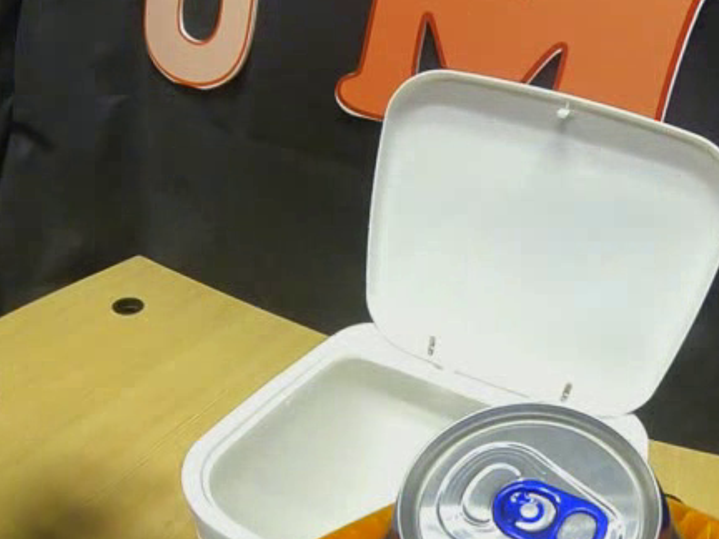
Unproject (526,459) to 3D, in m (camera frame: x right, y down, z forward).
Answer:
(0.039, 0.053, 0.118)

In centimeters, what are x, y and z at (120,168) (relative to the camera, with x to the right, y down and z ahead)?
(-34.9, -15.6, 68.9)

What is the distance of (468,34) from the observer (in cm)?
39.7

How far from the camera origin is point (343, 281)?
639 millimetres

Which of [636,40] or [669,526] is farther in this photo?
[636,40]

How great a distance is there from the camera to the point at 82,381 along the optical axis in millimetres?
587

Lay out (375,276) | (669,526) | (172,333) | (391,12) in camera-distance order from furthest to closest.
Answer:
(172,333) → (391,12) → (375,276) → (669,526)

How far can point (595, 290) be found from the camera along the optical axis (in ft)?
0.80

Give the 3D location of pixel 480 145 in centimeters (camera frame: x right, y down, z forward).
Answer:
(5.5, -6.8, 24.4)

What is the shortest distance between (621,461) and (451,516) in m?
0.04

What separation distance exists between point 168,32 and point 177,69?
0.06 meters

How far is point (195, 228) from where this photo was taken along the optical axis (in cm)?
74.2

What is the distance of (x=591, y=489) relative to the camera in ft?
0.35

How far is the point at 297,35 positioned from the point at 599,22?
293mm

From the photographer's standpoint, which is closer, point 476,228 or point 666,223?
point 666,223

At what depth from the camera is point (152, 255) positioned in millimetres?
823

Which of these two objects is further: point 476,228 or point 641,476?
point 476,228

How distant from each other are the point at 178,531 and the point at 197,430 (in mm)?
145

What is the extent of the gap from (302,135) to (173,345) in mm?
347

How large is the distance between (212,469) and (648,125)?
0.835 ft

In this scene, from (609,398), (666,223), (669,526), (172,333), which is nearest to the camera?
(669,526)

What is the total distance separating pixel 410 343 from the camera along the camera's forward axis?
1.038ft

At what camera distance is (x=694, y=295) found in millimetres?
215
